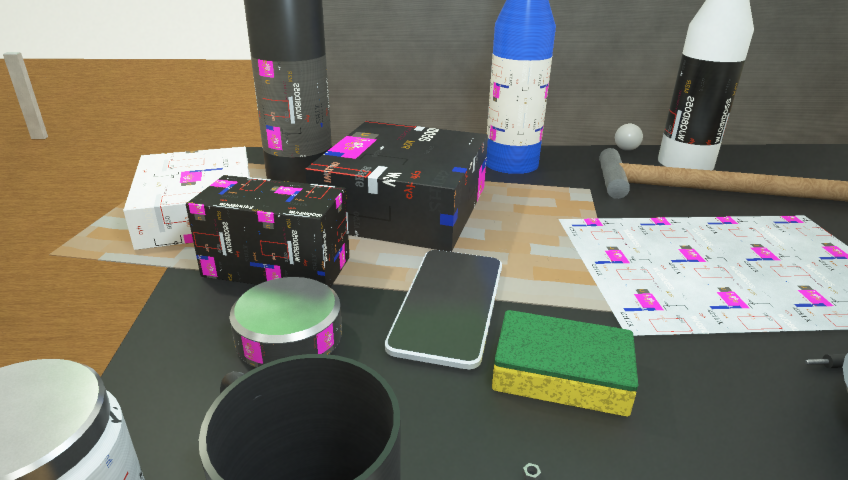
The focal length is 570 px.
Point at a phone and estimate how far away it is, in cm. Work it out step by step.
Location: (446, 310)
Edge pixels: (405, 298), (490, 317)
Apparent size = sqrt((490 - 405)**2 + (317 - 298)**2) = 87 px
Actual size ~ 7.6 cm
Distance from the camera = focal length * actual size / apparent size = 570 * 7.6 / 87 = 49.8 cm
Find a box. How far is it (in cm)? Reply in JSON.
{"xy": [172, 189], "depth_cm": 59.8}
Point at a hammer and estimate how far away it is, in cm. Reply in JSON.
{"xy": [714, 180], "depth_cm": 72.0}
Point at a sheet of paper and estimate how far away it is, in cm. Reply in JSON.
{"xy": [716, 273], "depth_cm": 55.9}
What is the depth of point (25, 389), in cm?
26.4
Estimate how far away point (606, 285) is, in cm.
53.7
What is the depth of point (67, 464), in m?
0.24
